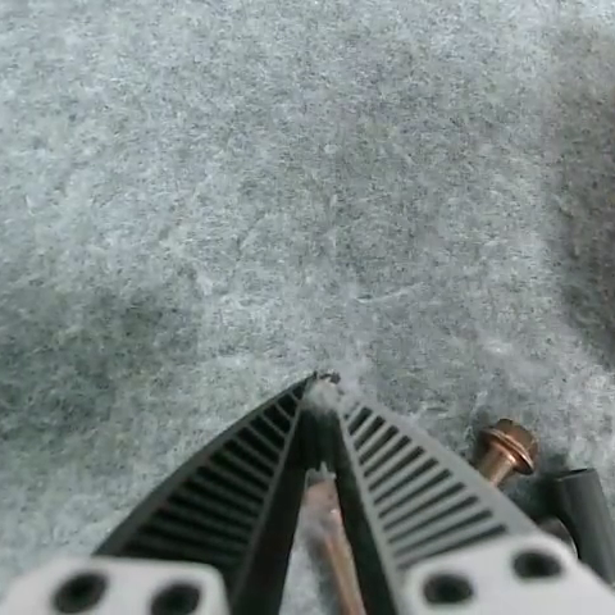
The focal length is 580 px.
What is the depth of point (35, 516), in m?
0.159
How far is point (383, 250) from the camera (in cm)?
21.0
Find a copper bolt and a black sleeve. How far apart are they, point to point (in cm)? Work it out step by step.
Copper bolt: at (506, 449), depth ≈ 18.1 cm
Black sleeve: at (587, 519), depth ≈ 17.7 cm
Gap in the image plane ≈ 3.1 cm
Depth gap = 18.1 - 17.7 = 0.4 cm
Straight-line distance = √(gap in the image plane² + depth gap²) = √(3.1² + 0.4²) = 3.1 cm
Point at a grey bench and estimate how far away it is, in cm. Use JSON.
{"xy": [204, 192], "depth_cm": 20.3}
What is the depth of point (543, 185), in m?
0.237
